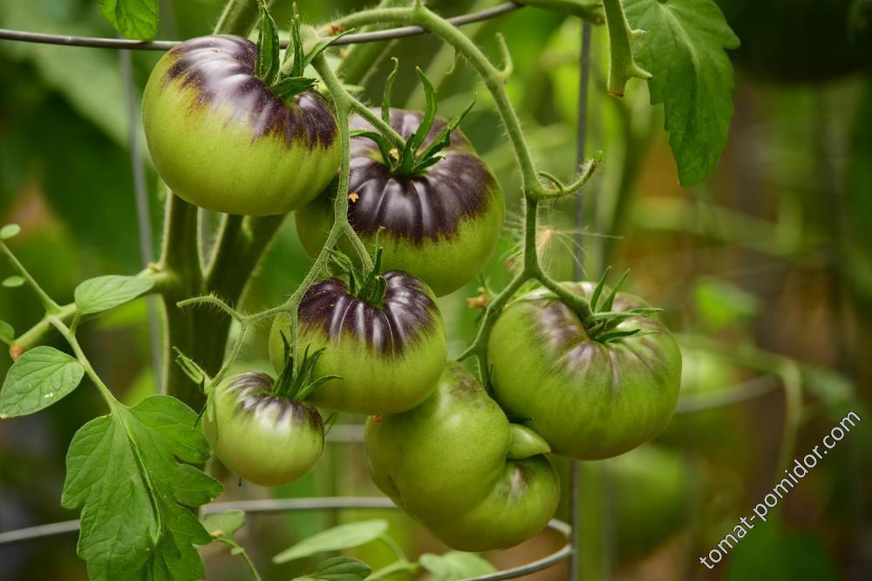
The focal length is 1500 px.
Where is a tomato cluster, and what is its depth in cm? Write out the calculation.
Location: (400, 315)
Endpoints: (156, 71), (557, 481)
Span in the image = sqrt((557 - 156)^2 + (481 - 71)^2) = 573 px
True span: about 22.3 cm
Distance = focal length * true span / span in the image = 1500 * 22.3 / 573 = 58.4 cm
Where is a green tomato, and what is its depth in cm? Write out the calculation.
Location: (416, 208)
Endpoints: (323, 193), (501, 226)
Span in the image = sqrt((501 - 323)^2 + (226 - 193)^2) = 181 px
True span: about 7.1 cm
Distance = focal length * true span / span in the image = 1500 * 7.1 / 181 = 58.8 cm
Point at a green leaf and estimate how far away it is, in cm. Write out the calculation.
Location: (335, 540)
Endpoints: (273, 558), (386, 524)
Span in the image = sqrt((386 - 273)^2 + (558 - 524)^2) = 118 px
True span: about 5.6 cm
Distance = focal length * true span / span in the image = 1500 * 5.6 / 118 = 71.2 cm
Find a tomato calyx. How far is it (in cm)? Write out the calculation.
Location: (415, 141)
Endpoints: (402, 176), (426, 76)
Span in the image = sqrt((426 - 402)^2 + (176 - 76)^2) = 103 px
True span: about 4.0 cm
Distance = focal length * true span / span in the image = 1500 * 4.0 / 103 = 58.3 cm
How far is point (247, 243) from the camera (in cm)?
67.1
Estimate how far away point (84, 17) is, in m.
1.001
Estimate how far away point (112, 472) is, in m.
0.564
